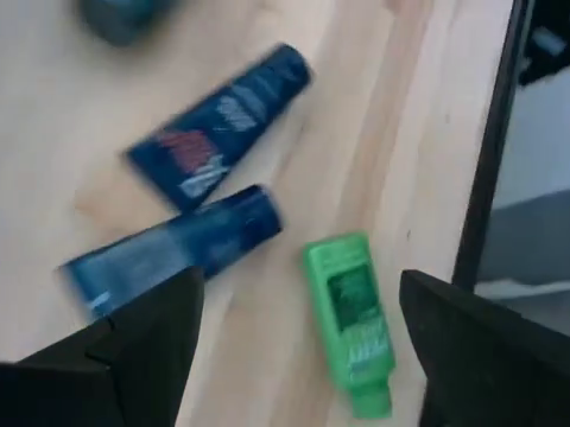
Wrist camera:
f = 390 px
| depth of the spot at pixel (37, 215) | 17 cm |
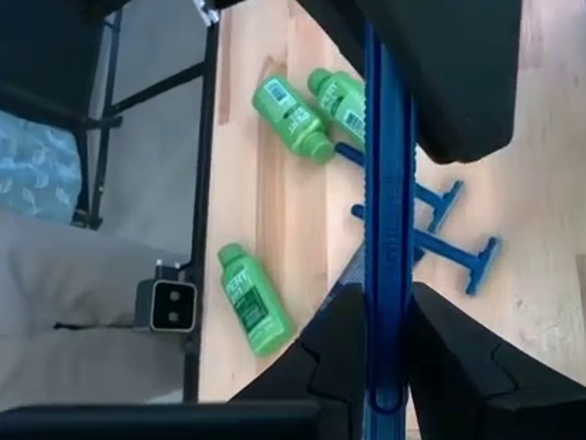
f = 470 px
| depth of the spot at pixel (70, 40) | 243 cm |
